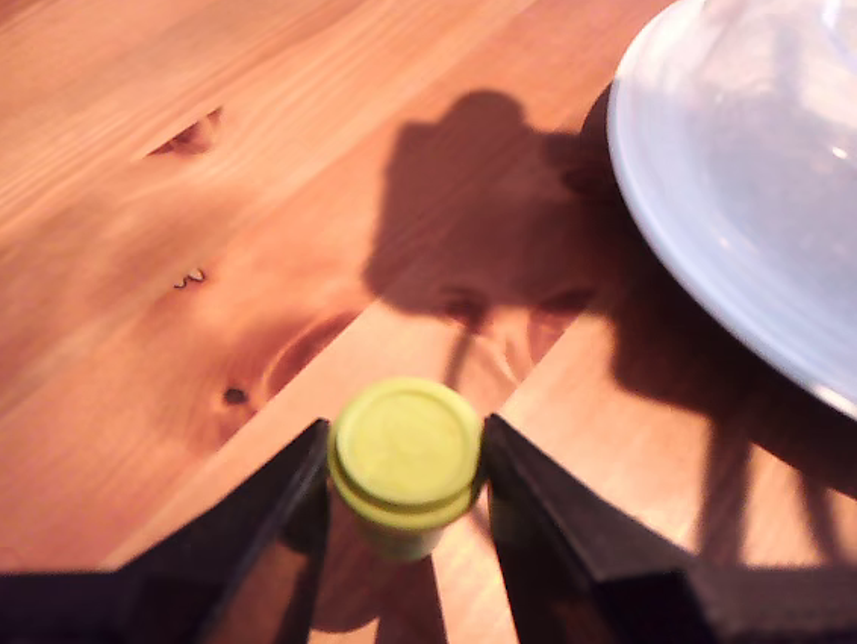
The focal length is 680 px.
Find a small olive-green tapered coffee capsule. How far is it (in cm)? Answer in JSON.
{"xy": [403, 464], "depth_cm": 12.0}
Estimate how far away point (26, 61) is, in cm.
25.0
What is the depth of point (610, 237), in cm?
21.6
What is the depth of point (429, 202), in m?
0.221
